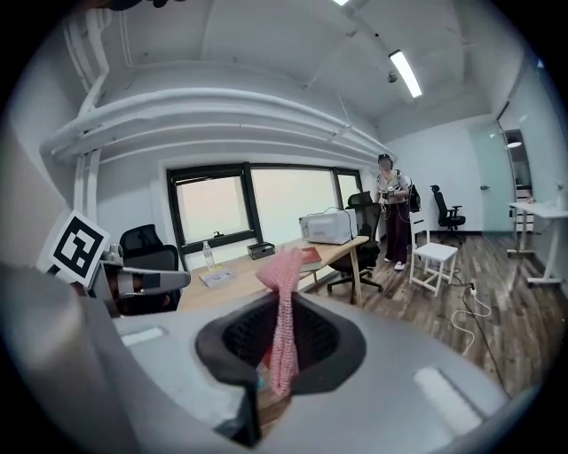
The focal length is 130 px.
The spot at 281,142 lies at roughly 1.53 m from the camera.
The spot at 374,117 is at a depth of 2.66 m.
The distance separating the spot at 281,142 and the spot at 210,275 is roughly 1.64 m.
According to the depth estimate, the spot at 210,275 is 0.80 m from the camera.
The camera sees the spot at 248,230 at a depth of 1.63 m.
